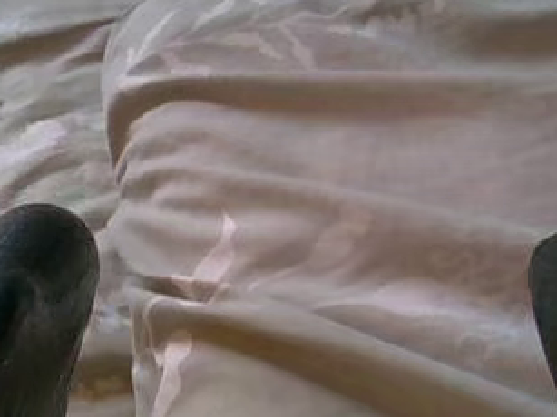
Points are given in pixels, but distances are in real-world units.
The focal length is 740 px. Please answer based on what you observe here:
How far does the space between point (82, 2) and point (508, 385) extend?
1.696 ft

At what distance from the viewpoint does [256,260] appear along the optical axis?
0.997ft

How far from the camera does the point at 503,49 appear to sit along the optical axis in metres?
0.37

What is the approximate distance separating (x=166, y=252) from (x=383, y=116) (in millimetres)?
123

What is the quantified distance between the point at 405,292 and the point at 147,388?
0.11 meters

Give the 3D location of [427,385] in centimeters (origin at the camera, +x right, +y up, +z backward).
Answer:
(5.2, -6.2, -25.3)

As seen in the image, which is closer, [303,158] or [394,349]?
[394,349]

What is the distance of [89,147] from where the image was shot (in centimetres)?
51.0

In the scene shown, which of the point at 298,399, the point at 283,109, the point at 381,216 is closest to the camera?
the point at 298,399

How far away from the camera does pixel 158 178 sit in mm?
360

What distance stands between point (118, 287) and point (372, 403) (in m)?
0.21

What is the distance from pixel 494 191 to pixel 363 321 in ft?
0.28

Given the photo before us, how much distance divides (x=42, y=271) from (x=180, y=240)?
9.50 inches

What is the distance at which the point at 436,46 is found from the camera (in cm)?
37.9

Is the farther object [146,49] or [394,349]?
[146,49]

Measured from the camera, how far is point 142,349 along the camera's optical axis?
30.1 centimetres

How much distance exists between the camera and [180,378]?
27.9 cm

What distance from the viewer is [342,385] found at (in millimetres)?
261

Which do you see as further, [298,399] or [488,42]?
[488,42]

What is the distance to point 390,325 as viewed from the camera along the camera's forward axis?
0.889 ft

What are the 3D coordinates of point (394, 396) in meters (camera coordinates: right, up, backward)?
(0.040, -0.066, -0.254)

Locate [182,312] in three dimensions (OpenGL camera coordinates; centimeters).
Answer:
(-3.9, -4.2, -29.2)

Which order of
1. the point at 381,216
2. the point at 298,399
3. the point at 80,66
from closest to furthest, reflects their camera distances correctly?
1. the point at 298,399
2. the point at 381,216
3. the point at 80,66
